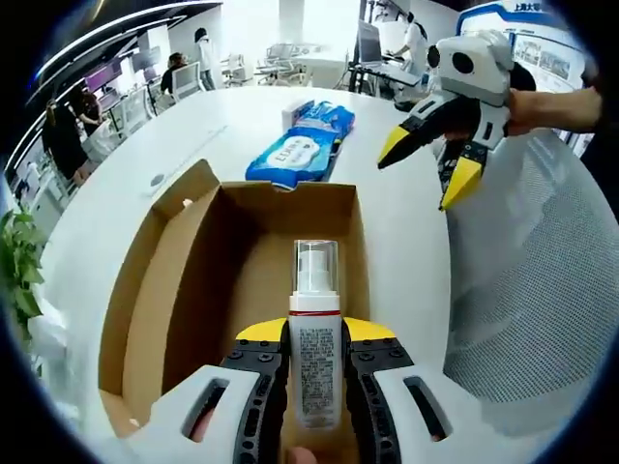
(1) Say the depth of the spot at (396, 292). Report lengths in centimeters.
Solution: 23.7 centimetres
(2) What's the distance to the spot at (178, 145) from the camera position in centimeters?
Solution: 44.4 centimetres
(3) Tell me the distance from the camera to the spot at (156, 183). Report lengths in centimeters.
Solution: 35.0 centimetres
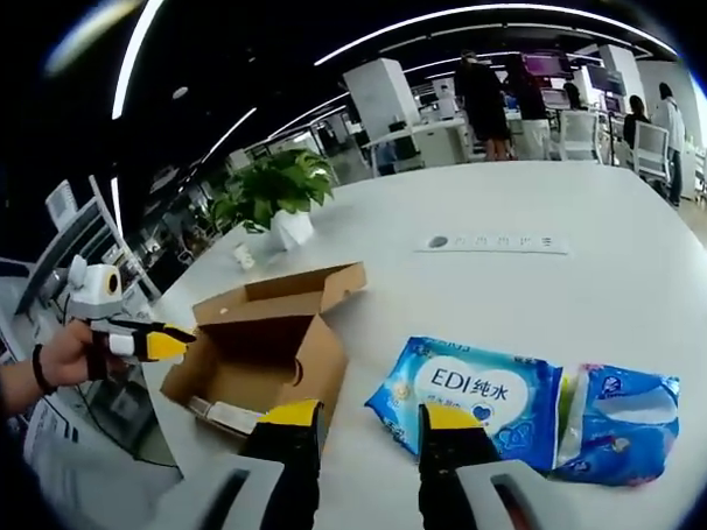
(4) Say the depth of the spot at (368, 122). Report lengths in centimeters.
Solution: 495.4 centimetres
(5) What's the distance to the spot at (389, 450) from the camera position in centimeters?
Solution: 19.2 centimetres
(6) Tell me the distance from the camera to the spot at (358, 449). Report lengths in centimeters.
Solution: 20.4 centimetres
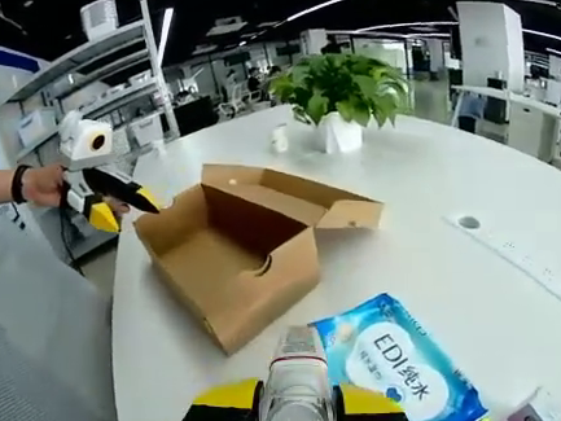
(7) Say the depth of the spot at (279, 58). Report lengths in centimeters.
Solution: 570.9 centimetres
(8) What's the distance to the spot at (496, 119) from the camera position in centimeters?
Solution: 305.7 centimetres
(9) Tell me the distance from the camera to the spot at (350, 127). Report lengths in centimeters.
Solution: 72.5 centimetres
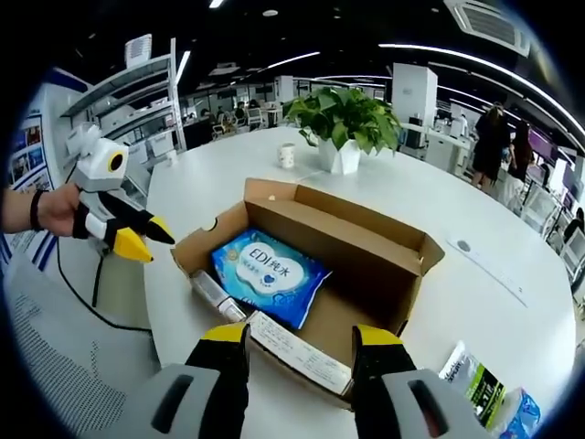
(10) Say the depth of the spot at (454, 295). Report lengths in centimeters.
Solution: 24.5 centimetres
(11) What's the distance to the spot at (259, 105) from the camera position in centimeters?
Solution: 475.0 centimetres
(12) Tell me the distance from the camera to the spot at (384, 163). Report lengths in centimeters.
Solution: 73.7 centimetres
